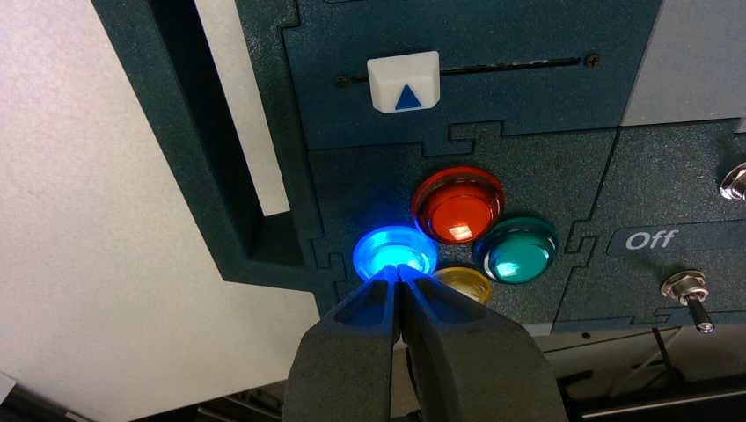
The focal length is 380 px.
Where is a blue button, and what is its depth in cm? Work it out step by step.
Pixel: (395, 251)
Edges: (353, 256), (435, 247)
Apparent size = sqrt((435 - 353)**2 + (256 - 247)**2) = 82 px
True size ~ 3.2 cm
Depth = focal length * true size / apparent size = 380 * 3.2 / 82 = 14.8 cm
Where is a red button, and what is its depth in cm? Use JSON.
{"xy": [458, 205], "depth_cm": 12.8}
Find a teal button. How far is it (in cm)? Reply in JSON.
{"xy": [516, 250], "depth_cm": 14.2}
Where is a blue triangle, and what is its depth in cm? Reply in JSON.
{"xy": [408, 101], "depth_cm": 9.9}
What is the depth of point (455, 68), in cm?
10.8
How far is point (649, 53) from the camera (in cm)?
10.6
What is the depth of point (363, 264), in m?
0.15
